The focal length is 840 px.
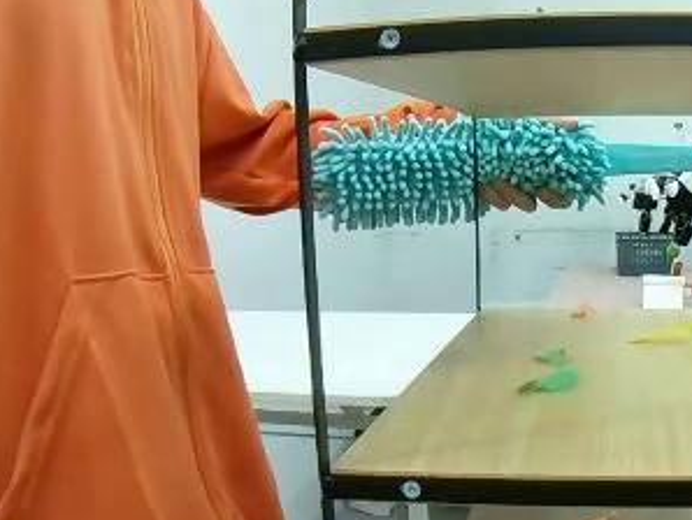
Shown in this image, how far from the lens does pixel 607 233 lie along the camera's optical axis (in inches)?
137.25

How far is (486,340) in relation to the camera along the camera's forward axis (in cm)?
56.5

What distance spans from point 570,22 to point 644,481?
0.177 meters

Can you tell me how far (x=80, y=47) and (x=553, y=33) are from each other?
1.006ft

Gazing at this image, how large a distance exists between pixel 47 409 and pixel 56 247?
90 mm

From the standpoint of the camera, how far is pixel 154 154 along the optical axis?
580mm

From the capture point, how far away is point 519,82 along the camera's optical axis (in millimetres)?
399

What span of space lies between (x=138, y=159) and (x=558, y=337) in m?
0.308

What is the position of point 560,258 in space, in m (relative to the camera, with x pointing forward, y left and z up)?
(3.543, -0.923, 0.013)

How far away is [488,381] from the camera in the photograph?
17.96 inches

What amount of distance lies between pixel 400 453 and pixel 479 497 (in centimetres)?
4.4

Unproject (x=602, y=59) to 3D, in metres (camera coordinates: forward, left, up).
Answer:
(0.317, -0.099, 0.082)

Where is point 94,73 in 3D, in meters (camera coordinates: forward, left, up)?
(0.494, 0.156, 0.115)

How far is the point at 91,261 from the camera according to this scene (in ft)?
1.586

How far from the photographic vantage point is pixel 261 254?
2.483 m

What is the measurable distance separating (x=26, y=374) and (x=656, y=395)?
0.343 meters

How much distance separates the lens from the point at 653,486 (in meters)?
0.298

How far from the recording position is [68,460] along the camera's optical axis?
1.509ft
